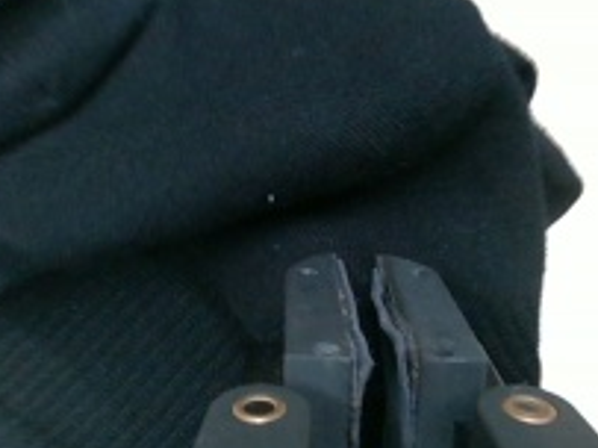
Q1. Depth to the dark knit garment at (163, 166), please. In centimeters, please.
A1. Approx. 11.4 centimeters.

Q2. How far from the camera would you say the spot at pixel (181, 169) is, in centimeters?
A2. Approx. 11.3 centimeters.

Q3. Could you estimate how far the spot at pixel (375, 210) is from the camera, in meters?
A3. Approx. 0.123 meters.

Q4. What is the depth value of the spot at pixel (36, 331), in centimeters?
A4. Approx. 11.7 centimeters.

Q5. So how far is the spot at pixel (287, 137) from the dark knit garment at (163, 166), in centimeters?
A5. Approx. 2.3 centimeters.

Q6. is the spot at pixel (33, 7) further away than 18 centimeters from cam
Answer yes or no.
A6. No.

